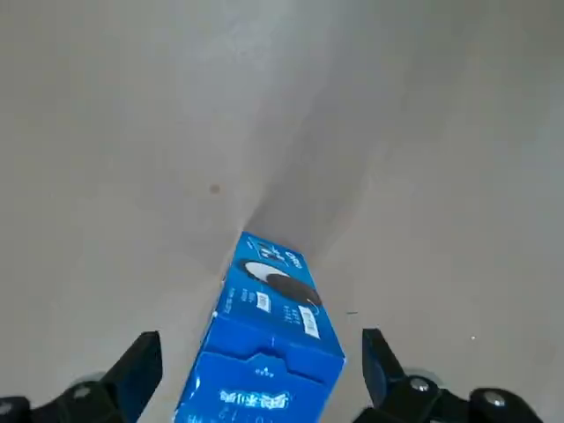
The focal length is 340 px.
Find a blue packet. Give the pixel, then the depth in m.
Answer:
(269,340), 0.141 m

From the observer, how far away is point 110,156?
0.984ft

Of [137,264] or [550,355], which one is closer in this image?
[137,264]

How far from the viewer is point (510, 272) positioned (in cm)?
33.3

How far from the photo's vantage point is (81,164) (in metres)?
0.30

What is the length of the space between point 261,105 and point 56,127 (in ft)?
0.59

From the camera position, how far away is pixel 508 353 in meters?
0.34

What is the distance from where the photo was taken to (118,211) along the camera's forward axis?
1.001 feet

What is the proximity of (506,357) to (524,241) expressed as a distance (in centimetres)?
12.0

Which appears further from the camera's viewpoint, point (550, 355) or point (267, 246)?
point (550, 355)

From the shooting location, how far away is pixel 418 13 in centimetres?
30.3

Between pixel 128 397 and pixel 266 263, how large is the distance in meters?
0.13

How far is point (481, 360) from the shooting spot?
34.1cm

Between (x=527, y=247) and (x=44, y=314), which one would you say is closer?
(x=44, y=314)

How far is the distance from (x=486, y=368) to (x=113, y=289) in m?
0.37

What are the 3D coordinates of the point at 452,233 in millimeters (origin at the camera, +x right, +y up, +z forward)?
(162, -19, 326)

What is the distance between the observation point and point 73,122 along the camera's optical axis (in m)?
0.29

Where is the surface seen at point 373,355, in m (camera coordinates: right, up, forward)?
(0.031, -0.050, 0.119)
